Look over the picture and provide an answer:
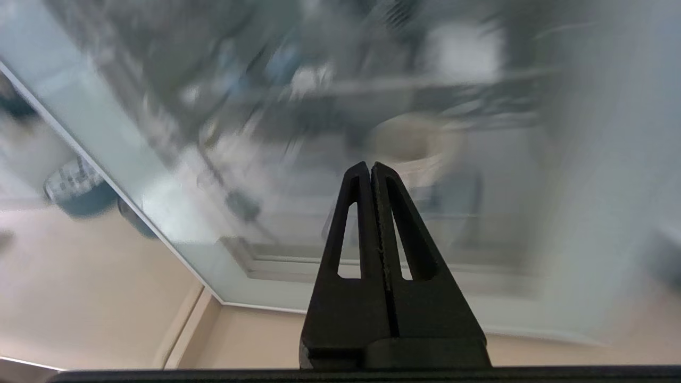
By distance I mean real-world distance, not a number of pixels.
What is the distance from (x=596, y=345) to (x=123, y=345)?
1.724 feet

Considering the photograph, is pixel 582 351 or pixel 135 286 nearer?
pixel 582 351

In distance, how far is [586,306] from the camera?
0.293 meters

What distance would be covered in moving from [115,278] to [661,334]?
667 millimetres

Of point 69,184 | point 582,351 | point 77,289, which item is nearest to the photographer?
point 582,351

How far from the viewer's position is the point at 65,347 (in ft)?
1.455

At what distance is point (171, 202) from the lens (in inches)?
12.78

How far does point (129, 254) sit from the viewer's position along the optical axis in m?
0.545

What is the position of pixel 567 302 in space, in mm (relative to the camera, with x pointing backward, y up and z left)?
(-296, -96, -200)

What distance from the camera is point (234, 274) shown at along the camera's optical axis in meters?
0.399

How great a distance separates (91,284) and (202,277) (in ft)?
0.822

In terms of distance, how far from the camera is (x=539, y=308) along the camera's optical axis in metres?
0.308

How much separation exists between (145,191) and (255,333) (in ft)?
0.675

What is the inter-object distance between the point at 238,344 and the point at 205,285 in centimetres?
7.8

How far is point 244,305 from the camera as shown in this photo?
1.377 feet

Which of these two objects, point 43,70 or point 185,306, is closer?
point 43,70

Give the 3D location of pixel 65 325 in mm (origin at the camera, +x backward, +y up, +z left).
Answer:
(-470, -182, 373)

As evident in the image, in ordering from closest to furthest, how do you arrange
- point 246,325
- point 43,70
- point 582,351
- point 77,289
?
1. point 43,70
2. point 582,351
3. point 246,325
4. point 77,289

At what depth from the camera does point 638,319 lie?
33.0cm

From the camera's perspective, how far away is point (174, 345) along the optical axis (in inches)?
15.13

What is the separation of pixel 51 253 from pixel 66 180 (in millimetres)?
148

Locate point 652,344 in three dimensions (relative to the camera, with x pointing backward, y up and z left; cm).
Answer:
(-31.4, -14.1, -28.9)
